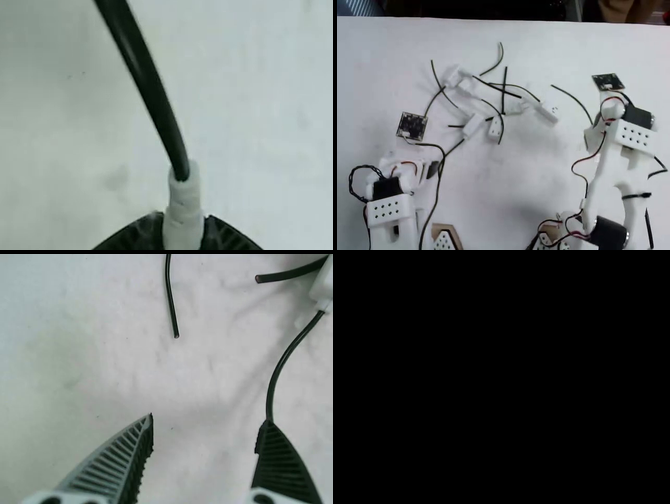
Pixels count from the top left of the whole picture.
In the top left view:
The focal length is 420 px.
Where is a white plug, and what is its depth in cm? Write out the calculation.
Location: (184, 203)
Edge pixels: (163, 227), (202, 233)
Apparent size = sqrt((202 - 163)^2 + (233 - 227)^2) = 39 px
Actual size ≈ 1.2 cm
Distance = focal length * actual size / apparent size = 420 * 1.2 / 39 = 12.9 cm
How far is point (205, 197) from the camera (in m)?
0.20
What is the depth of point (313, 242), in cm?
21.5
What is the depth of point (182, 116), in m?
0.19
